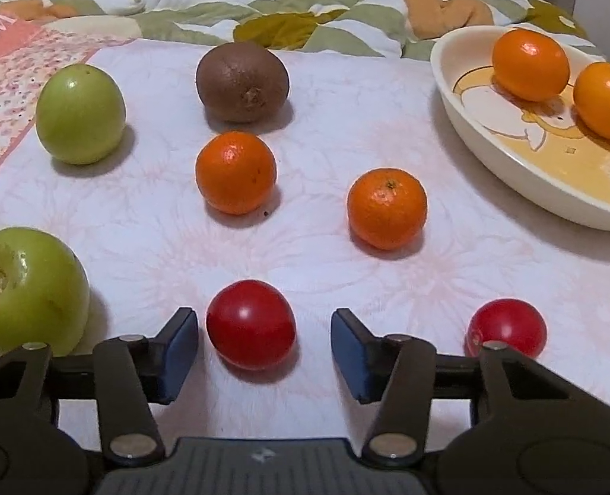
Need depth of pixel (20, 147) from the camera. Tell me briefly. The camera sees pixel (20, 147) at a depth of 0.232 m.
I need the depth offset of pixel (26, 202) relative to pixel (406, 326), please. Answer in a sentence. Along the viewing axis, pixel (26, 202) lies beyond pixel (406, 326) by 0.028 m.
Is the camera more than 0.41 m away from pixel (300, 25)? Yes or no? yes
